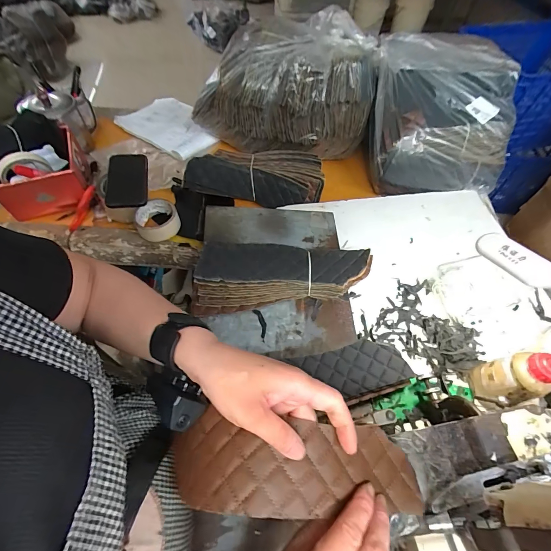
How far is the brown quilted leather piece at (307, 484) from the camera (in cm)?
27.2
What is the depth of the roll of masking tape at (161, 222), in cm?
65.6
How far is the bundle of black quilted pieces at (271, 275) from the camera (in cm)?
52.0
